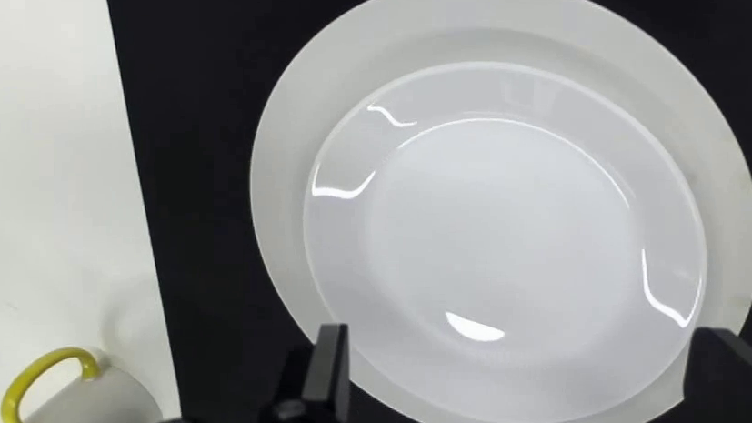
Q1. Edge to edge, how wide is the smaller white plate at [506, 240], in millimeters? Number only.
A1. 190

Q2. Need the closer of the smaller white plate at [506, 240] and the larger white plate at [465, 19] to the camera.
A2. larger white plate

